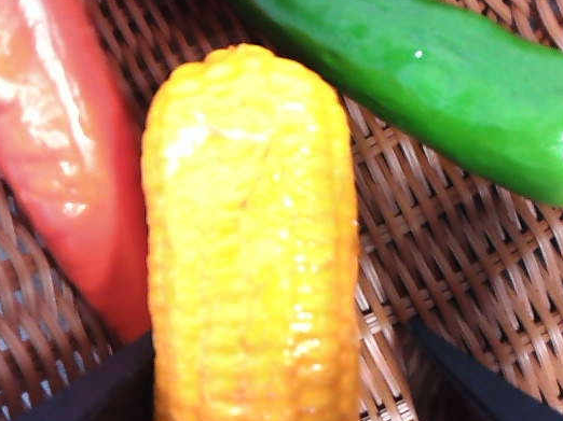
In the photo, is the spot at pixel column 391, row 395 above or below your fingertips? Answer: Below.
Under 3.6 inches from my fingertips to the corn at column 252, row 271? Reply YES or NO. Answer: YES.
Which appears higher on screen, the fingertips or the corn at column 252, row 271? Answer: The corn at column 252, row 271.
